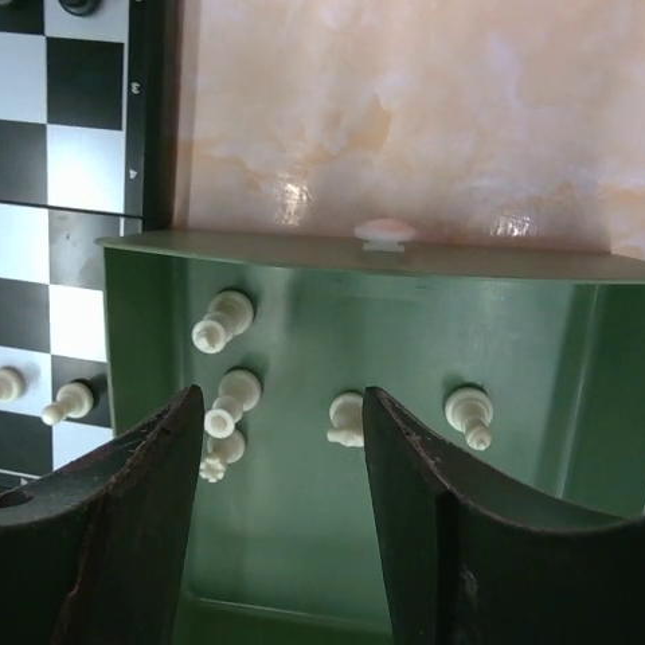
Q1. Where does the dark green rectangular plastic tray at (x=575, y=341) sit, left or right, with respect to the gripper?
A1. Right.

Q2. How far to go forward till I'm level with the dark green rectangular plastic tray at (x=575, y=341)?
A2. 5.2 centimeters.

